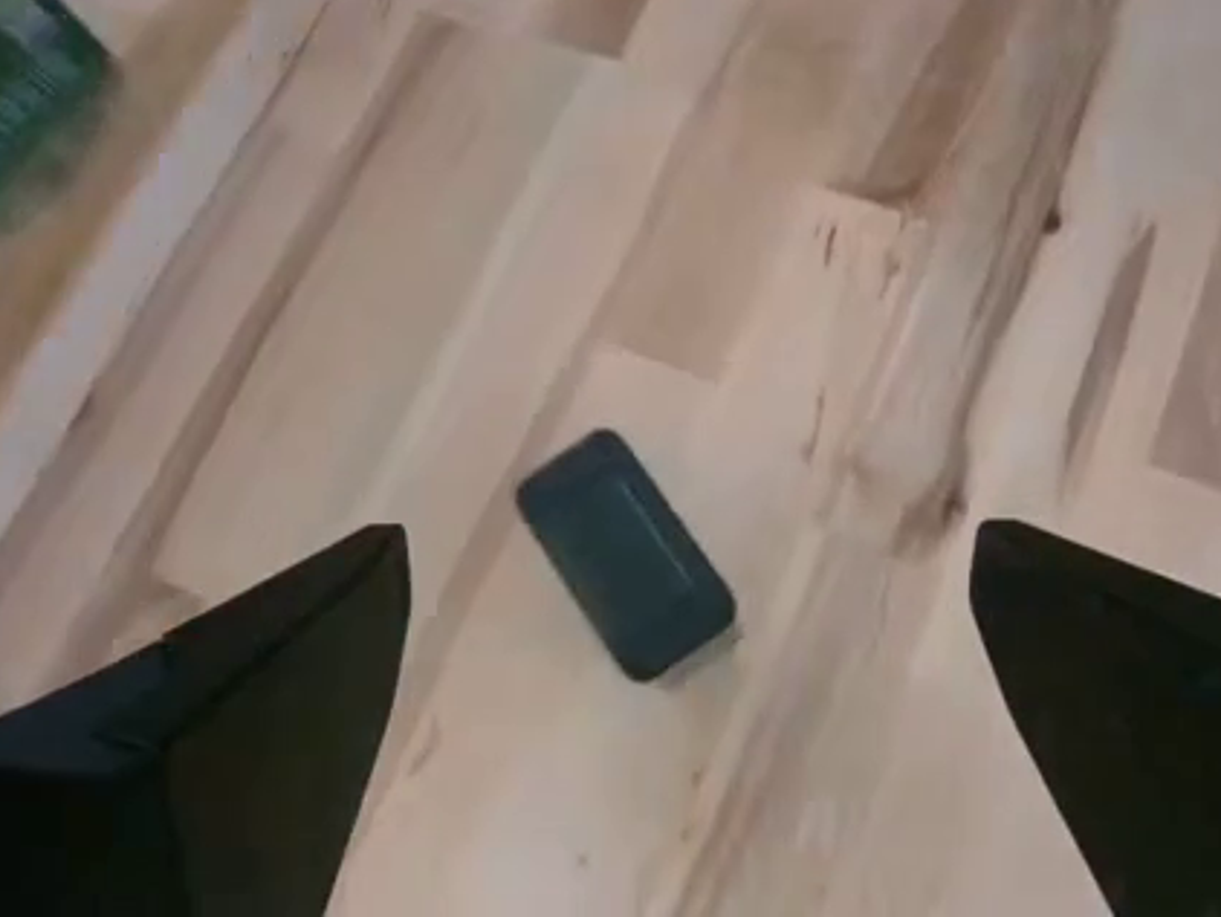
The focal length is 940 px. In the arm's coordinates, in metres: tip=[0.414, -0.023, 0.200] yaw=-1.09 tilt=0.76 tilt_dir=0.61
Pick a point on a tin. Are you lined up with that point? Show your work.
Tin: pixel (623, 551)
Spot straight below the gripper: (701, 714)
Offset right in the image ≈ -0.016 m
Offset up in the image ≈ 0.033 m
Image right, in the arm's axes = (cos(yaw), sin(yaw)) = (cos(-1.09), sin(-1.09)) = (0.462, -0.887)
Image up, in the arm's axes = (-sin(yaw), cos(yaw)) = (0.887, 0.462)
Move = offset right × image right + offset up × image up = -0.016 × (0.462, -0.887) + 0.033 × (0.887, 0.462) = (0.022, 0.029) m
Goal = tip + move = (0.414, -0.023) + (0.022, 0.029) = (0.436, 0.006) m
Length of the move = √(0.022² + 0.029²) = 0.036 m
Lined up (within 0.02 m)? 0.036 ≥ 0.02, so no
